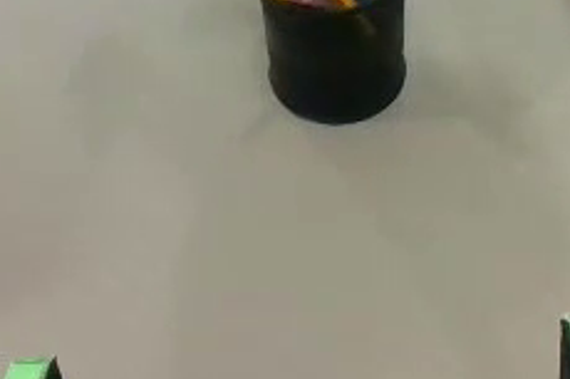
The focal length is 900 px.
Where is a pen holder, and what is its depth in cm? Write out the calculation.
Pixel: (338, 68)
Opposite edges: (263, 8), (402, 14)
Span in pixels = √((402 - 263)² + (14 - 8)²) = 139 px
True span ≈ 7.2 cm
Depth = focal length · true span / span in pixels = 900 · 7.2 / 139 = 46.6 cm
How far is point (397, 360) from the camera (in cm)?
43.5
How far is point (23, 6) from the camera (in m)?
0.592
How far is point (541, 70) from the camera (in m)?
0.530
